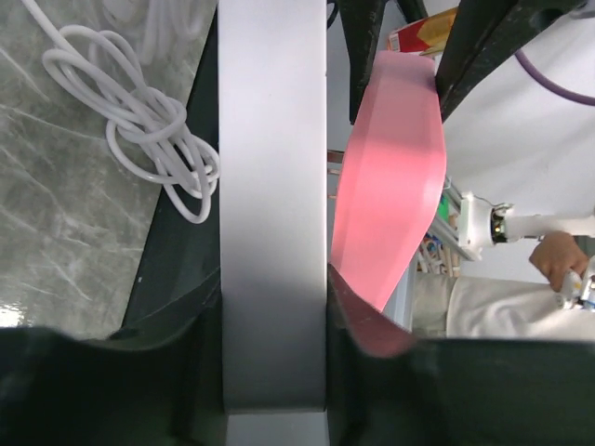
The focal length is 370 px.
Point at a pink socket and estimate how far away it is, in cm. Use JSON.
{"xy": [390, 177], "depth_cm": 10.9}
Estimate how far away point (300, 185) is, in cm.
10.5
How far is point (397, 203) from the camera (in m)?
0.111
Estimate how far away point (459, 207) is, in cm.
92.9
